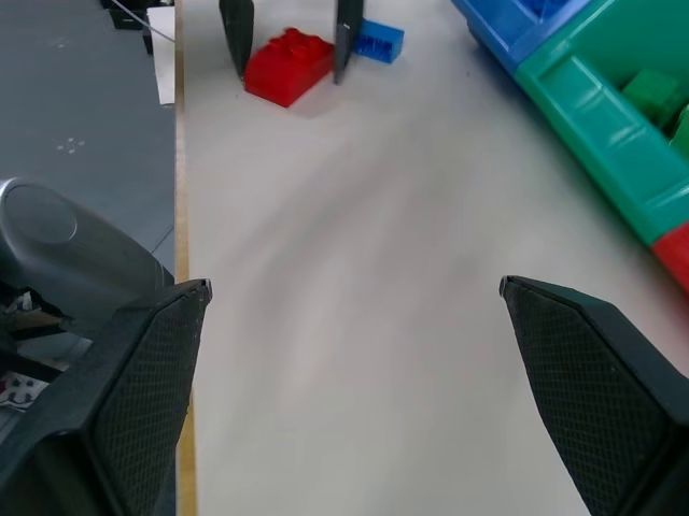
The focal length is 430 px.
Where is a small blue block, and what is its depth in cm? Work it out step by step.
Pixel: (374, 40)
Endpoints: (374, 59), (384, 25)
Apparent size = √((384 - 374)² + (59 - 25)²) = 35 px
Real size ≈ 2.1 cm
Distance from the camera = focal length · real size / apparent size = 430 · 2.1 / 35 = 25.8 cm
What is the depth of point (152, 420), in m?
0.069
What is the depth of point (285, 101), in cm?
24.0
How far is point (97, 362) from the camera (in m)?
0.062
